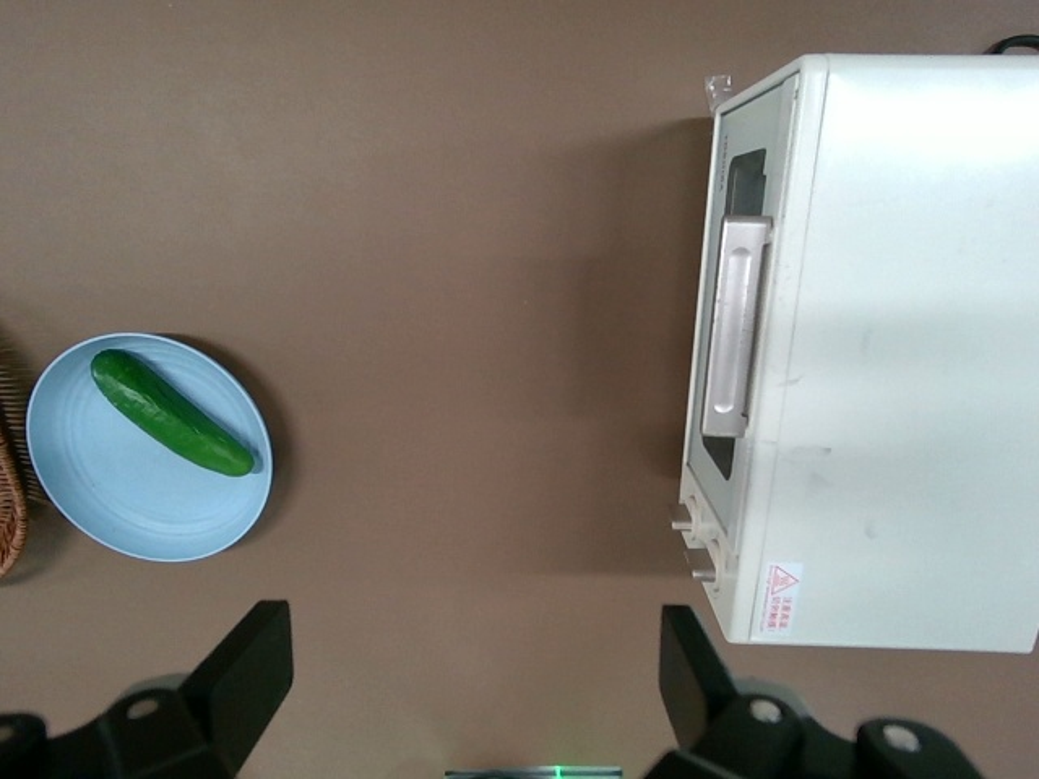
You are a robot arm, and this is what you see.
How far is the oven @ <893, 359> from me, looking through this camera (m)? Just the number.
0.357
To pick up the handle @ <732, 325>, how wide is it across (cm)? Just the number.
2.4
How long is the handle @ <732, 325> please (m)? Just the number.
0.133
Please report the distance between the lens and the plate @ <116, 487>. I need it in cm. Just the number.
60.1
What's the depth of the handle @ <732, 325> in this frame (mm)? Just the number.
369
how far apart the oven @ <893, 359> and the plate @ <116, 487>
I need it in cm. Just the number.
66.6
